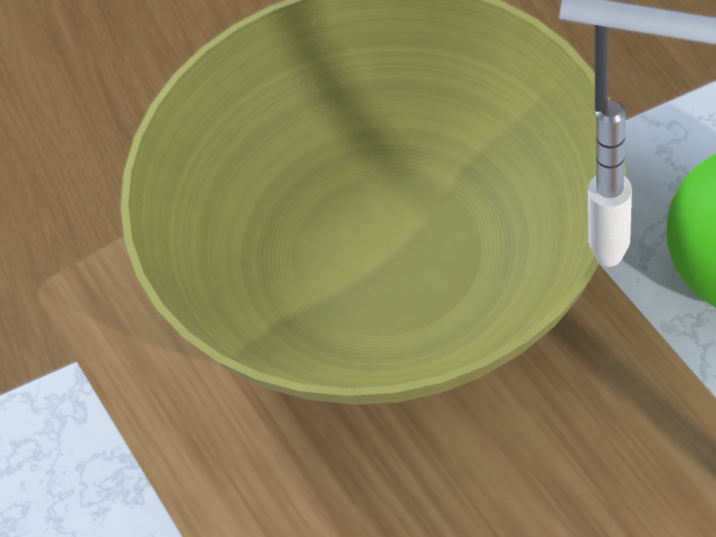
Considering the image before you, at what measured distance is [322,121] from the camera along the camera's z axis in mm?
707

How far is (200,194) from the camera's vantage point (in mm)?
681

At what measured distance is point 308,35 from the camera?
0.695 m

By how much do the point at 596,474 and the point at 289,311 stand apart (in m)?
0.142

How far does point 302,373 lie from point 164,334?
7.3cm

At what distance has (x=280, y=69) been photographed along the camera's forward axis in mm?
698

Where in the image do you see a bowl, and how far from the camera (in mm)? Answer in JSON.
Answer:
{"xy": [367, 194], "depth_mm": 699}

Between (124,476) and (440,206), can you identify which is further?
(440,206)

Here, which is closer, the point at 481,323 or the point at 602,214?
the point at 602,214

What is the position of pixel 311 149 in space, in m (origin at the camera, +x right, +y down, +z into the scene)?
(-0.020, -0.052, 0.707)

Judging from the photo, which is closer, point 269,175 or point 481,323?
point 481,323

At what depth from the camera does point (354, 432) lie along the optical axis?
0.643 m

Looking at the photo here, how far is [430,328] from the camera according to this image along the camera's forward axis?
0.660 meters

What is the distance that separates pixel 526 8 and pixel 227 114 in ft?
2.992

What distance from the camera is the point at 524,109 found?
682mm

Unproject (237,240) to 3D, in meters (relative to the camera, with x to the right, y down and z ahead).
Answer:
(-0.050, -0.012, 0.685)

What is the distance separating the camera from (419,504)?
62.4 cm

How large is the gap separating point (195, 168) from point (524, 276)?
5.65 inches
